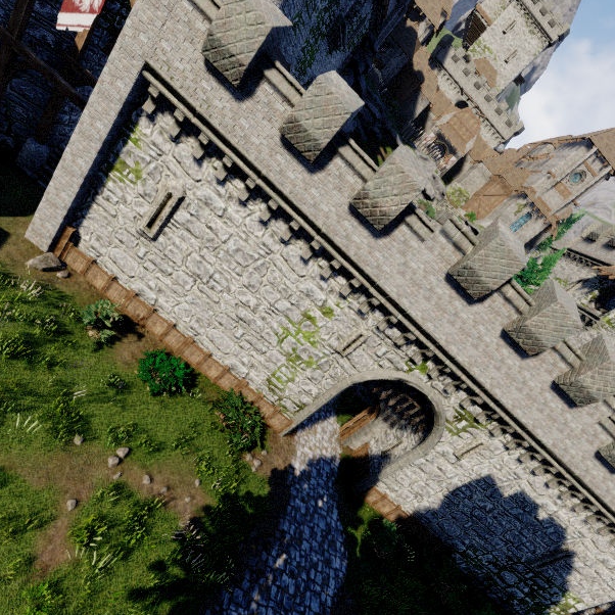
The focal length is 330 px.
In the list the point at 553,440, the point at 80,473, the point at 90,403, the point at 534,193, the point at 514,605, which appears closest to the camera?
the point at 80,473

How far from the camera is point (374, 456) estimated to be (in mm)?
17275

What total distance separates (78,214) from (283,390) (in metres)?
10.9

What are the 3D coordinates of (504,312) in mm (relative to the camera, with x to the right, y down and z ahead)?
(6840, 167, 11452)

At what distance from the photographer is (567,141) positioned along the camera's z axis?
1810 inches

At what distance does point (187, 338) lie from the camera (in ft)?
45.7

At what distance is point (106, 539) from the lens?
8.49m

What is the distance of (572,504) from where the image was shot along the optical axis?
15.2 metres

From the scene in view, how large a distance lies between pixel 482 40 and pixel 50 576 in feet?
279

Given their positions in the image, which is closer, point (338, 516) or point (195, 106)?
point (195, 106)

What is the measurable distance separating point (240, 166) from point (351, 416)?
54.0 ft

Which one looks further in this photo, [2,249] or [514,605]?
[514,605]

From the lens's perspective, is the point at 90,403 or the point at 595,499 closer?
the point at 90,403

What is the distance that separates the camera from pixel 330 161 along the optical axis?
10262mm

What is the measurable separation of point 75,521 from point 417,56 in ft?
188

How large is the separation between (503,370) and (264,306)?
9.43 meters

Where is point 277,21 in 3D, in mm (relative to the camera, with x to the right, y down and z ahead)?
(-833, -7835, 8949)

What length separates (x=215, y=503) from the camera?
1115cm

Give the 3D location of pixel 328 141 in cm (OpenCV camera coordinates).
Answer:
(61, -486, 958)

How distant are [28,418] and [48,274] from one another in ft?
19.1

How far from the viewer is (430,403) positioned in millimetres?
13758

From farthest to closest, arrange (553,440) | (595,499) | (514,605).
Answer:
(514,605) > (595,499) > (553,440)

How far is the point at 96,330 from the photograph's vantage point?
1213 cm
